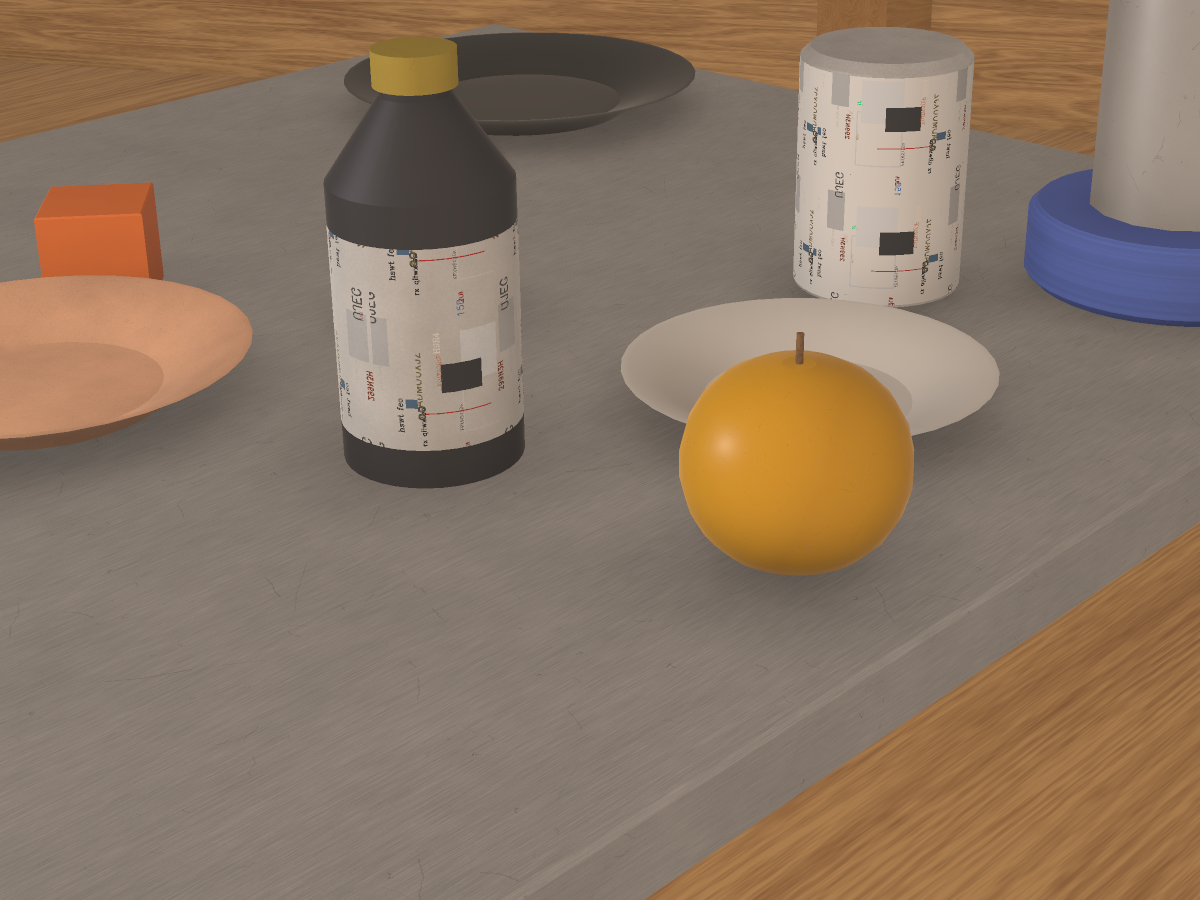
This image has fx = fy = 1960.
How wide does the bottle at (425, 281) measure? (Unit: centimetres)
about 6.6 cm

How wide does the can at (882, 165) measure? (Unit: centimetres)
about 7.2 cm

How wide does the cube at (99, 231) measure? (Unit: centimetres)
about 5.4 cm

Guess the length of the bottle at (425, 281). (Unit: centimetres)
about 15.8 cm

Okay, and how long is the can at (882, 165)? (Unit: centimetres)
about 12.1 cm

